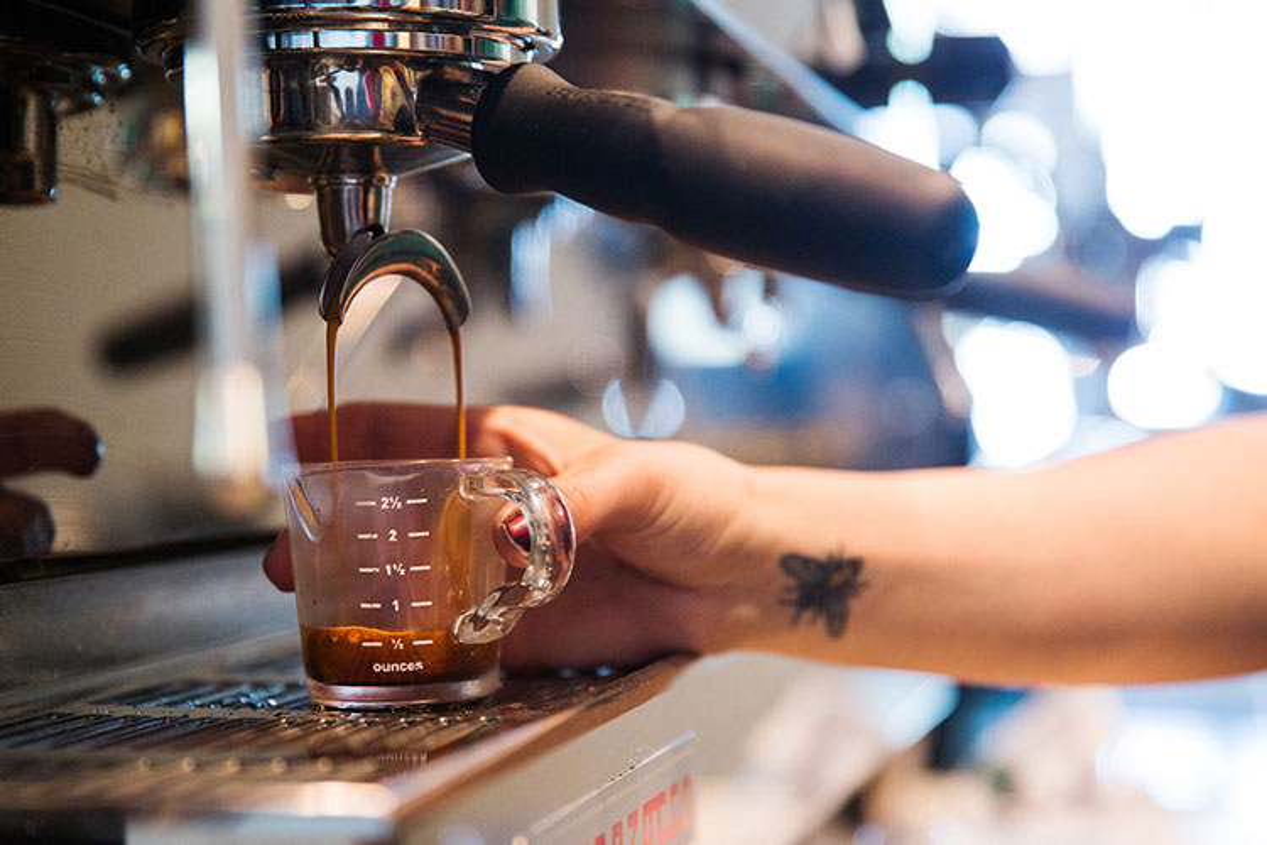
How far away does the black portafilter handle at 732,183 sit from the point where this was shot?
0.509m

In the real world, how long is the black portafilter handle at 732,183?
0.127m

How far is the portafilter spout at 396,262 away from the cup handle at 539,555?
0.095m

